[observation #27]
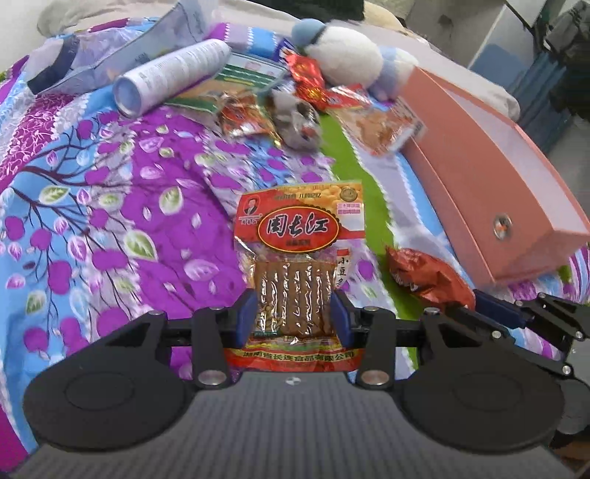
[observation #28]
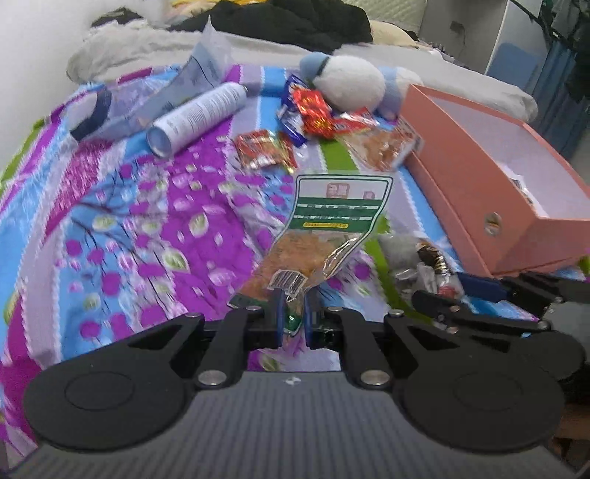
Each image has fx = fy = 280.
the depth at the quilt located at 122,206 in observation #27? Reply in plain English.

It's 19.2 centimetres away.

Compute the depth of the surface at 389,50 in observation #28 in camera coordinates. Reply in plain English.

About 79.0 centimetres.

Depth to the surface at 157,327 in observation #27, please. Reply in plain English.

About 8.1 centimetres.

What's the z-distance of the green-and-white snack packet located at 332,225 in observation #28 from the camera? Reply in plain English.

It's roughly 18.0 centimetres from the lens.

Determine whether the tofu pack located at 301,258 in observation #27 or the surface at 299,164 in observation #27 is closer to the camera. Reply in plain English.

Closer: the tofu pack located at 301,258 in observation #27

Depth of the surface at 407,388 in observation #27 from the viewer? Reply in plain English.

Depth: 5.3 centimetres.

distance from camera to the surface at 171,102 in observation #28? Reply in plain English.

Approximately 36.4 centimetres.

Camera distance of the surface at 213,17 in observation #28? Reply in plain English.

It's roughly 59.0 centimetres from the lens.

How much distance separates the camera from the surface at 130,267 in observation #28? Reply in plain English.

It's 22.5 centimetres away.

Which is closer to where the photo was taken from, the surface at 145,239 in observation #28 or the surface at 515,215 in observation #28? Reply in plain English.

the surface at 515,215 in observation #28

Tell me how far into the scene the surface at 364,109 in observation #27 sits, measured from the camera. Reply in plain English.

Maybe 41.8 centimetres.

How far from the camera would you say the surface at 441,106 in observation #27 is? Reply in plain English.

The surface at 441,106 in observation #27 sits about 29.6 centimetres away.

